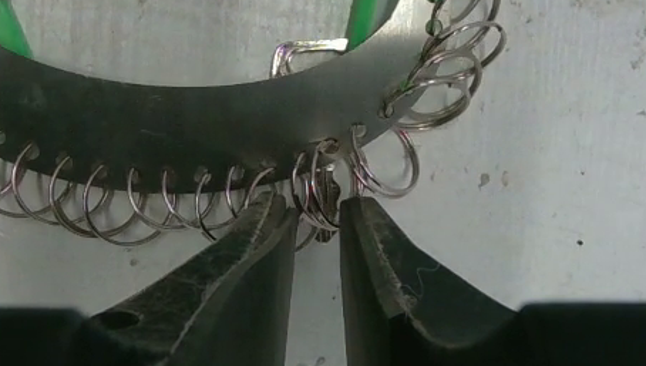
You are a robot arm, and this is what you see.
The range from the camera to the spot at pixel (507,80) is 0.17 m.
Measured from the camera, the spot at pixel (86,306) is 0.16 m away.
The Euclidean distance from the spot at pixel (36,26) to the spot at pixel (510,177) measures 0.13 m.
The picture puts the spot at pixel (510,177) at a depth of 0.17 m.
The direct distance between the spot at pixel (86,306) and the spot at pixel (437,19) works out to 0.12 m.
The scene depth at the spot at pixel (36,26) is 0.15 m.
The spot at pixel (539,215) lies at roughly 0.18 m from the camera.
